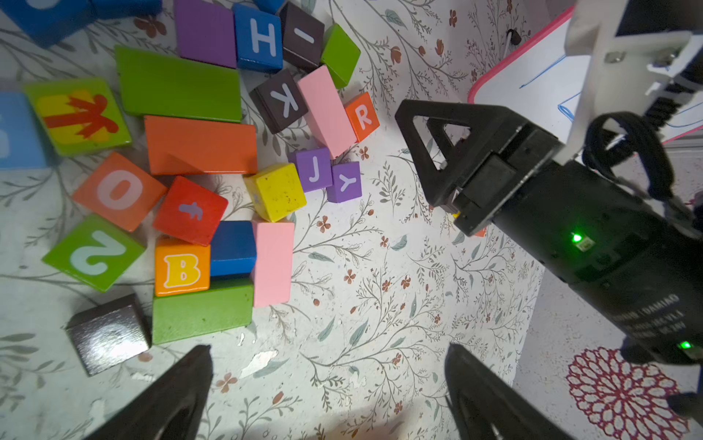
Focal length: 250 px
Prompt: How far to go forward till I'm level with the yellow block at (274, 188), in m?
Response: approximately 0.090 metres

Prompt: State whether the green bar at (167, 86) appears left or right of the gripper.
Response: left

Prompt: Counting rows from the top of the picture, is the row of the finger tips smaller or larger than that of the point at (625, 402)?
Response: smaller

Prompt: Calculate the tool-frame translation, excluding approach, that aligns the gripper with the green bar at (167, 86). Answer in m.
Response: 0.090 metres to the left / 0.088 metres up

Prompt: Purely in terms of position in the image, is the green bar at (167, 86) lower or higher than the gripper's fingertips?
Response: higher

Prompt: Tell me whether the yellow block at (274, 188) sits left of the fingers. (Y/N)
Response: Y

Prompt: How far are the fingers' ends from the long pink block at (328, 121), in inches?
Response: approximately 6.1 inches

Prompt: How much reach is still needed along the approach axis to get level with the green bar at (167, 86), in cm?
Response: approximately 8.7 centimetres

